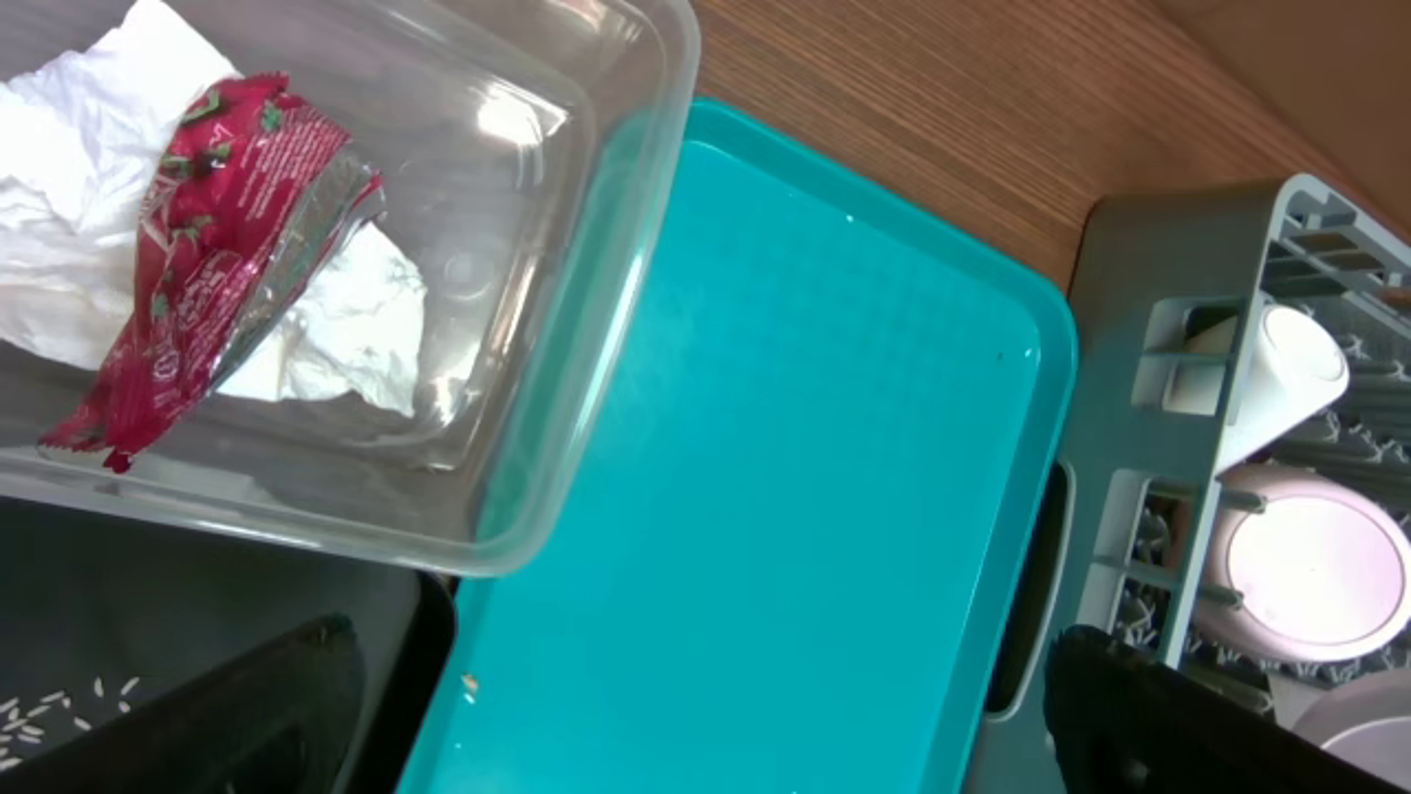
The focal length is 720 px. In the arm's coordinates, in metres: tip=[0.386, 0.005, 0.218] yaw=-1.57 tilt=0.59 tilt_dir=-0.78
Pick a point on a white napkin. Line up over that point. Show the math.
White napkin: at (91, 111)
Where the gripper would land: (521, 490)
Gap right in the picture ≈ -0.117 m
Gap up in the picture ≈ 0.113 m
Picture right, in the arm's axes = (cos(yaw), sin(yaw)) = (cos(-1.57), sin(-1.57)) = (0.001, -1.000)
Picture up, in the arm's axes = (-sin(yaw), cos(yaw)) = (1.000, 0.001)
Move = gap right × picture right + gap up × picture up = -0.117 × (0.001, -1.000) + 0.113 × (1.000, 0.001) = (0.113, 0.117) m
Target = tip + move = (0.386, 0.005) + (0.113, 0.117) = (0.499, 0.122) m
Length of the move = √(0.113² + 0.117²) = 0.163 m
Lined up before the move (within 0.02 m)? 0.163 ≥ 0.02, so no
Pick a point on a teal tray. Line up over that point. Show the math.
Teal tray: at (737, 642)
Where the gripper would land: (521, 490)
Gap right in the picture ≈ 0.124 m
Gap up in the picture ≈ -0.102 m
Picture right, in the arm's axes = (cos(yaw), sin(yaw)) = (cos(-1.57), sin(-1.57)) = (0.001, -1.000)
Picture up, in the arm's axes = (-sin(yaw), cos(yaw)) = (1.000, 0.001)
Move = gap right × picture right + gap up × picture up = 0.124 × (0.001, -1.000) + (-0.102) × (1.000, 0.001) = (-0.102, -0.124) m
Target = tip + move = (0.386, 0.005) + (-0.102, -0.124) = (0.284, -0.119) m
Length of the move = √((-0.102)² + (-0.124)²) = 0.161 m
Lined up before the move (within 0.02 m)? 0.161 ≥ 0.02, so no
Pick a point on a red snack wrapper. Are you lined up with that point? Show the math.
Red snack wrapper: at (261, 195)
Where the gripper would land: (521, 490)
Gap right in the picture ≈ -0.070 m
Gap up in the picture ≈ 0.087 m
Picture right, in the arm's axes = (cos(yaw), sin(yaw)) = (cos(-1.57), sin(-1.57)) = (0.001, -1.000)
Picture up, in the arm's axes = (-sin(yaw), cos(yaw)) = (1.000, 0.001)
Move = gap right × picture right + gap up × picture up = -0.070 × (0.001, -1.000) + 0.087 × (1.000, 0.001) = (0.087, 0.070) m
Target = tip + move = (0.386, 0.005) + (0.087, 0.070) = (0.473, 0.075) m
Length of the move = √(0.087² + 0.070²) = 0.112 m
Lined up (within 0.02 m)? 0.112 ≥ 0.02, so no
